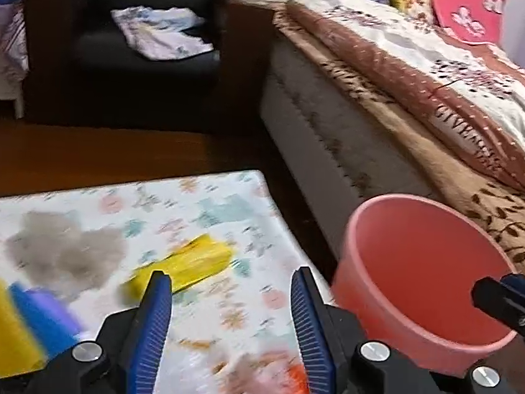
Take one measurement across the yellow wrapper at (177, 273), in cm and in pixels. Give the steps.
Real size: about 3.2 cm
Endpoints: (168, 255), (185, 289)
Size in pixels = sqrt((185 - 168)^2 + (289 - 255)^2) = 38 px
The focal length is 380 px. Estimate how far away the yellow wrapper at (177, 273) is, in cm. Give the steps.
Distance from the camera = focal length * real size / size in pixels = 380 * 3.2 / 38 = 32.0 cm
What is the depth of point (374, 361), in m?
0.07
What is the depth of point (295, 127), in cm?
118.1
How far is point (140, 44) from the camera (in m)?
1.24
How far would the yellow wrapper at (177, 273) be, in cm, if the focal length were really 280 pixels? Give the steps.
Distance from the camera = focal length * real size / size in pixels = 280 * 3.2 / 38 = 23.6 cm
